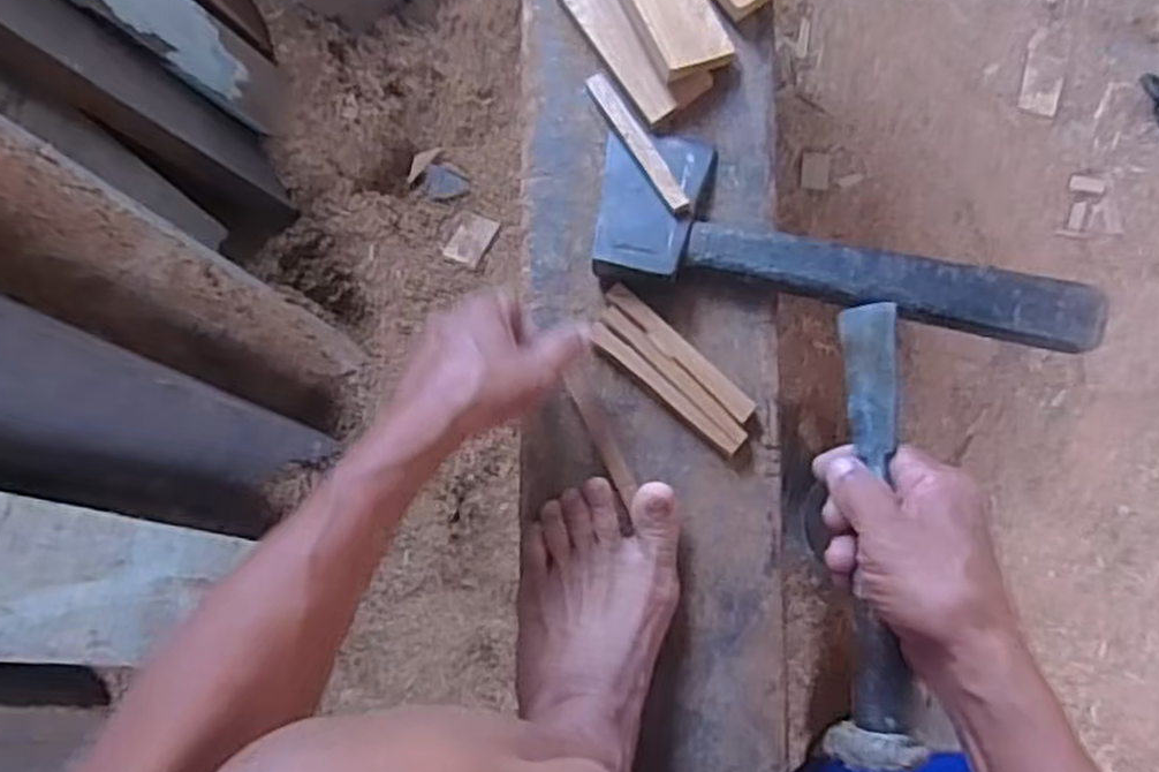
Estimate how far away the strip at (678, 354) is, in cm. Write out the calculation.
Endpoints: (604, 295), (756, 412)
Physical size ≈ 13.0 cm
Size in pixels = √((756 − 604)² + (412 − 295)²) = 192 px
Focal length ≈ 910 px
Distance = focal length × physical size / size in pixels = 910 × 13.0 / 192 = 61.6 cm
